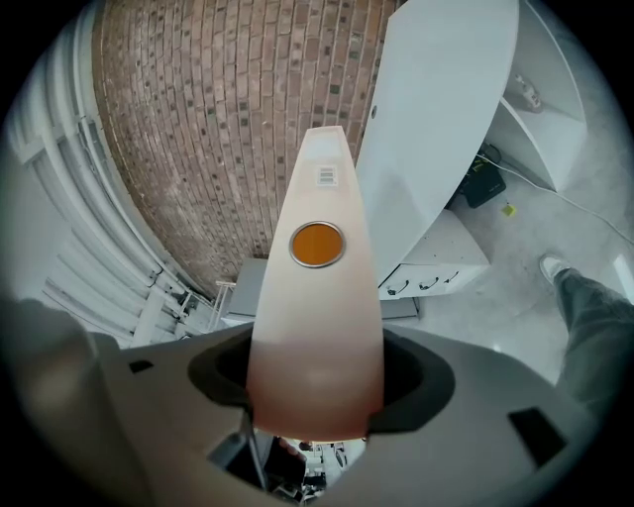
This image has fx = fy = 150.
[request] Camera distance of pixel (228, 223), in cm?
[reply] 103.6 cm.
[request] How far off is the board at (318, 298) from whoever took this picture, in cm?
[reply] 9.6 cm.
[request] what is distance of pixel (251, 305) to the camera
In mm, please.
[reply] 980 mm.
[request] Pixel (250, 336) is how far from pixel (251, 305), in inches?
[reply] 40.8 in.
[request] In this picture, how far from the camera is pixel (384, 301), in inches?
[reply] 42.7 in.
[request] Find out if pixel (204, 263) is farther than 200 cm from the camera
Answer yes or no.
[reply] No.
